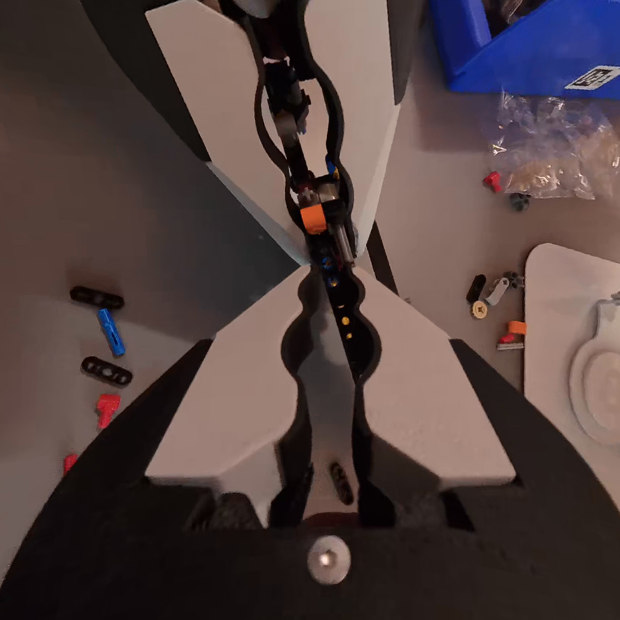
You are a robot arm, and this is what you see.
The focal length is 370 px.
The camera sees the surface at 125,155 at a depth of 20.8cm.
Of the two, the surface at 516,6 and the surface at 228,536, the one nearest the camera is the surface at 228,536.
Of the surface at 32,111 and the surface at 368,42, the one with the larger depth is the surface at 32,111.
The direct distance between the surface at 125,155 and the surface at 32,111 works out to 4.5cm.
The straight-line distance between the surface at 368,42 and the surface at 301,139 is 13.9cm.
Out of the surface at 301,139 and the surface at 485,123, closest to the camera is the surface at 301,139.
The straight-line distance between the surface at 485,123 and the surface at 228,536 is 33.9cm.
